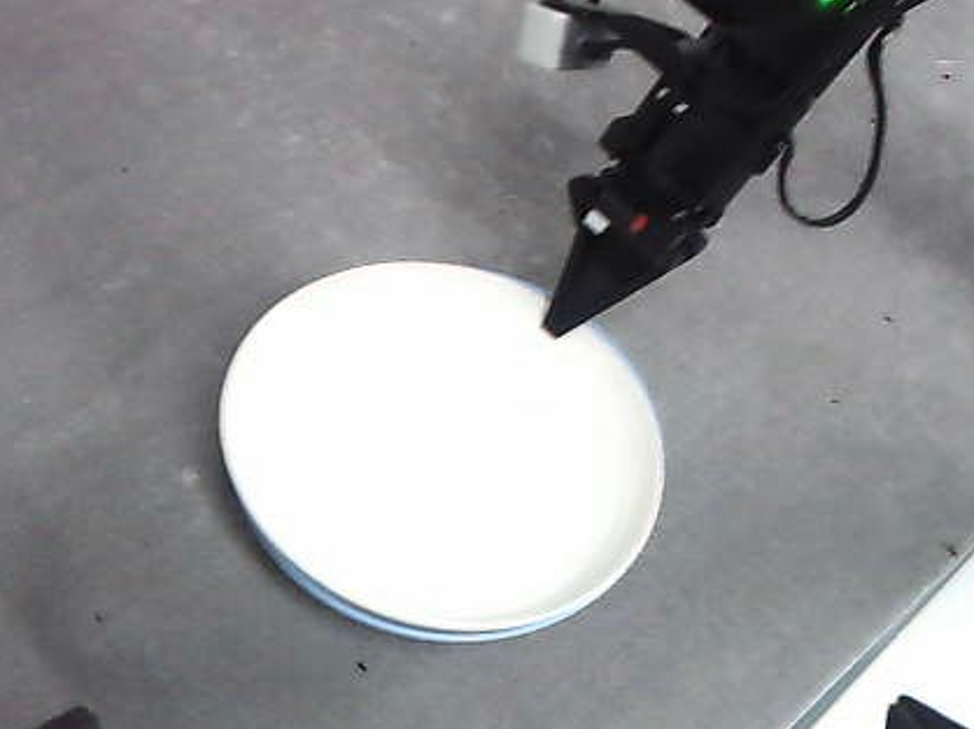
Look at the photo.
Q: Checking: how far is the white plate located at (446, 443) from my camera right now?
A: 21.3 inches
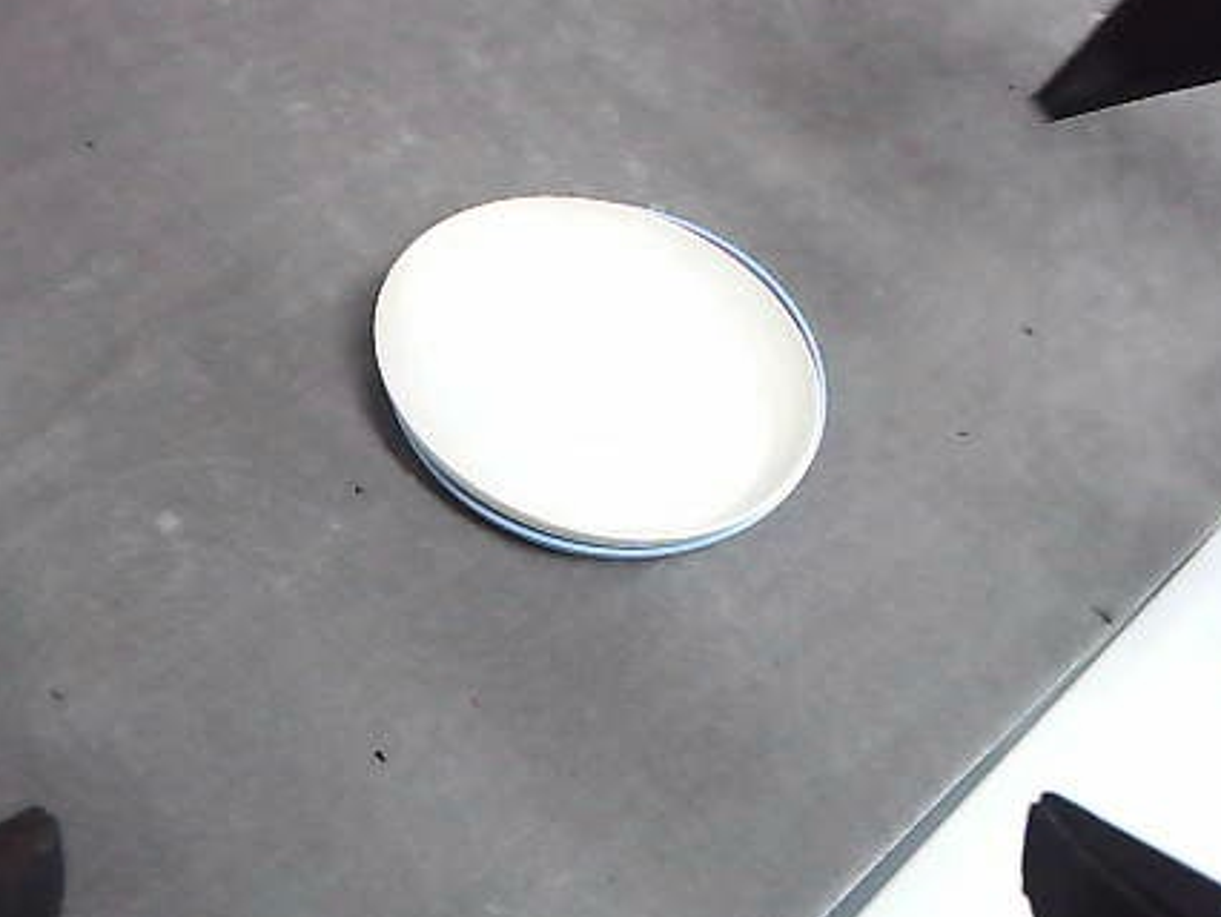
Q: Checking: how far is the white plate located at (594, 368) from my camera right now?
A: 23.3 inches
